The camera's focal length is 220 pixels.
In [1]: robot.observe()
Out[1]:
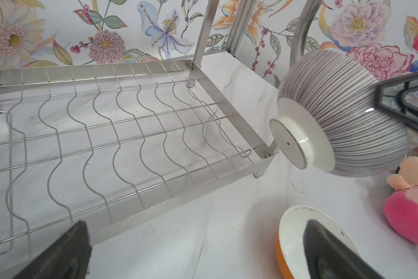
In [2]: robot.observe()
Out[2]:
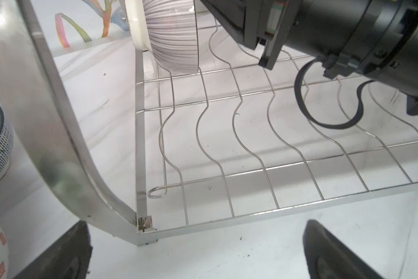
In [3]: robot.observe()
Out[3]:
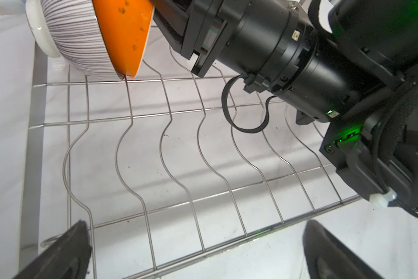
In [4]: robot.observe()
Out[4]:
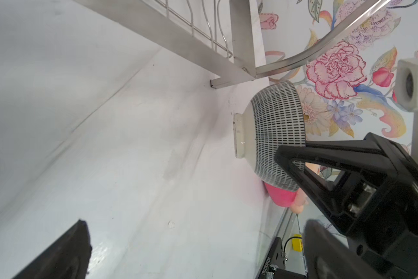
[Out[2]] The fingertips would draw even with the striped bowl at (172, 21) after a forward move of 5.2 inches.
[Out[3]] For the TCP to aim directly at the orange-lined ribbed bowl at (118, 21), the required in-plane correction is 2.3 inches left and 2.7 inches up.
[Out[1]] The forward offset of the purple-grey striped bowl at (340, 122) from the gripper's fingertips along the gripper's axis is 2.9 inches.
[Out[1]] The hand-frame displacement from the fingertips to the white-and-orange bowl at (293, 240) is 5.8 inches right, 8.9 inches down and 5.9 inches forward.
